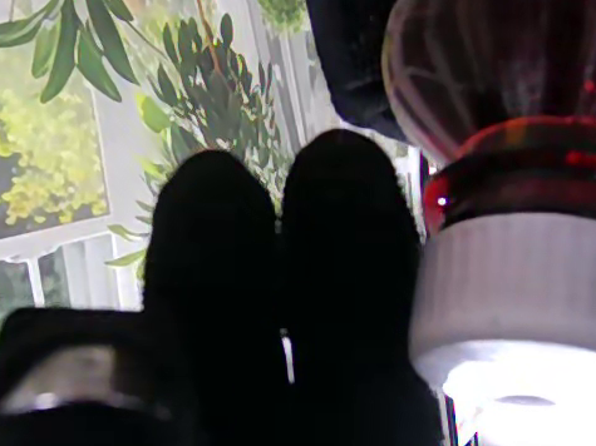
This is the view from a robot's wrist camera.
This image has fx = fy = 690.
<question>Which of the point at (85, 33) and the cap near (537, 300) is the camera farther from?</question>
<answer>Of the point at (85, 33) and the cap near (537, 300), the camera is farther from the point at (85, 33).</answer>
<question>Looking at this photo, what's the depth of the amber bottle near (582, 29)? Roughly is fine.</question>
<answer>The depth of the amber bottle near (582, 29) is 101 mm.</answer>
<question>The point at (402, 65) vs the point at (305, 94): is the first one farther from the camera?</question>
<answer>no</answer>
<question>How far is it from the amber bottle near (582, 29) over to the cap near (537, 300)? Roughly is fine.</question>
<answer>The amber bottle near (582, 29) and the cap near (537, 300) are 38 mm apart.</answer>
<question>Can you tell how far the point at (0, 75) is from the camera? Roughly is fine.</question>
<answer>The estimated depth of the point at (0, 75) from the camera is 538 mm.</answer>
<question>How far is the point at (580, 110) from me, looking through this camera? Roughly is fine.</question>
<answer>By my estimate, the point at (580, 110) is 101 mm from the camera.</answer>
